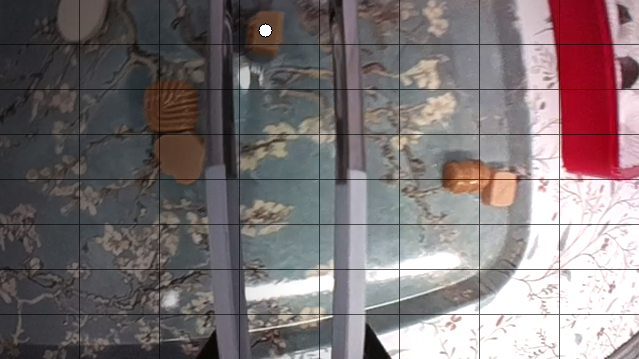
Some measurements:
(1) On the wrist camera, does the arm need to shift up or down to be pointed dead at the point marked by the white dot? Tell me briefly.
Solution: Go up.
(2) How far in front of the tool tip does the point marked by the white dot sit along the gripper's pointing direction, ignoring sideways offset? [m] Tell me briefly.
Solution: 0.119 m.
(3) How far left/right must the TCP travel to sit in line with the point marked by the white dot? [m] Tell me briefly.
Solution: About 0.014 m to the left.
